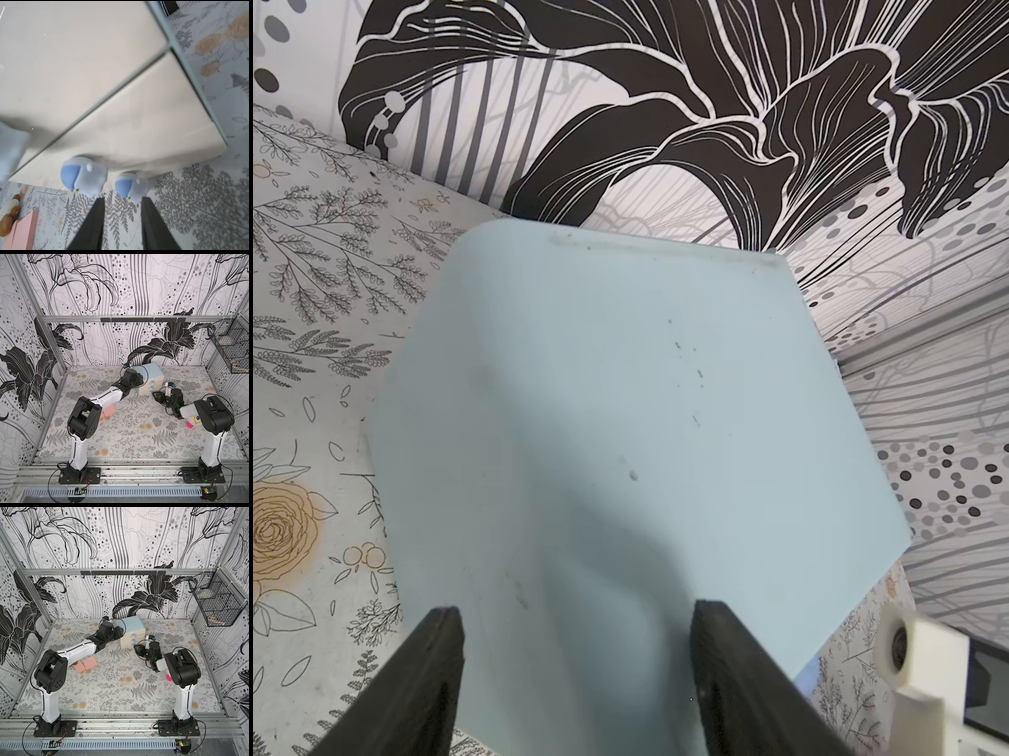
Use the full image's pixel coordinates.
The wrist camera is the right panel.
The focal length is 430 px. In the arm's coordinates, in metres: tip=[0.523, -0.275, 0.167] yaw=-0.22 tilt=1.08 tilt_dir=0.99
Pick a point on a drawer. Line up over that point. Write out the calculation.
Drawer: pixel (600, 404)
Where the gripper would land: (571, 621)
Error right in the image ≈ 0.000 m
Error up in the image ≈ 0.044 m
Image right, in the arm's axes = (cos(yaw), sin(yaw)) = (cos(-0.22), sin(-0.22)) = (0.976, -0.218)
Image up, in the arm's axes = (-sin(yaw), cos(yaw)) = (0.218, 0.976)
Move = error right × image right + error up × image up = 0.000 × (0.976, -0.218) + 0.044 × (0.218, 0.976) = (0.010, 0.043) m
New position = tip + move = (0.523, -0.275) + (0.010, 0.043) = (0.533, -0.232) m
Length of the move = √(0.010² + 0.043²) = 0.044 m
Lined up already (within 0.02 m)? 0.044 ≥ 0.02, so no
